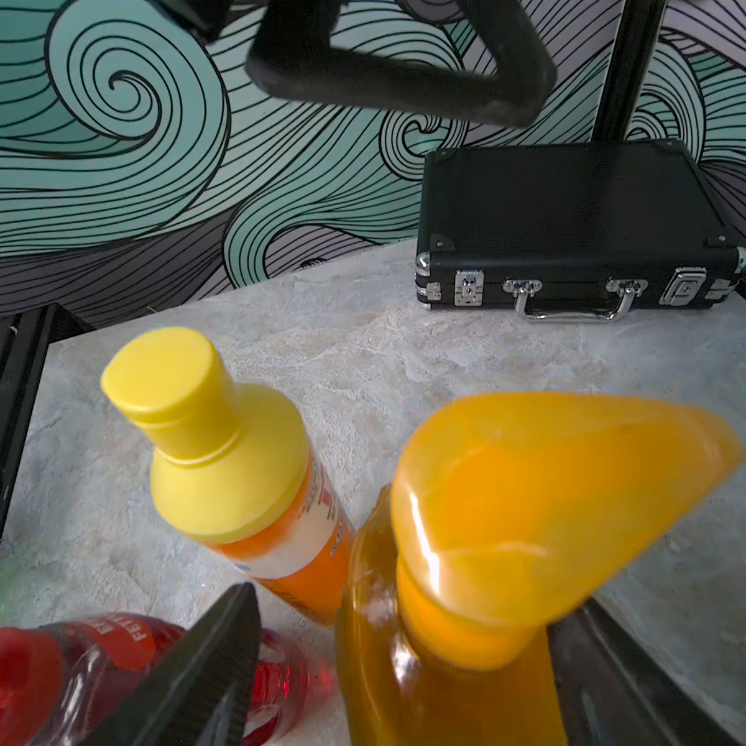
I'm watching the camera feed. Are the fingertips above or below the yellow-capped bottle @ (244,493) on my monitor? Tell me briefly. In the shot, the fingertips are below the yellow-capped bottle @ (244,493).
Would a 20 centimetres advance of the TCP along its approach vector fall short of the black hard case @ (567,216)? Yes
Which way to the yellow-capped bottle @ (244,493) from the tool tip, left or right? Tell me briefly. Left, judging by the image.
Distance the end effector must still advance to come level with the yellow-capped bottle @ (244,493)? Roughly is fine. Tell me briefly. Looks like 4 centimetres.
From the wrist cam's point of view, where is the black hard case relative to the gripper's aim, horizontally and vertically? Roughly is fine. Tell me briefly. Adjust 17 centimetres to the right and 3 centimetres up.
